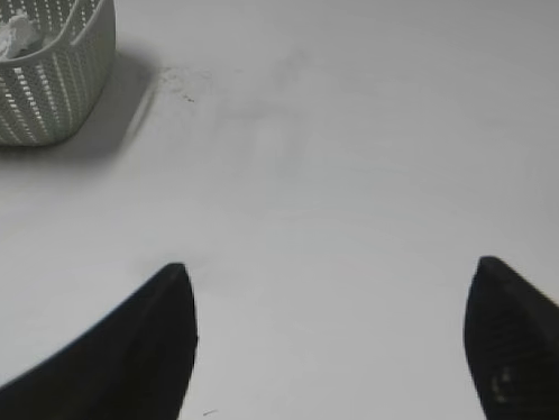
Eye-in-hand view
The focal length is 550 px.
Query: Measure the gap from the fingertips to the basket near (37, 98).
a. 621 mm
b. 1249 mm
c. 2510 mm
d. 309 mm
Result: d.
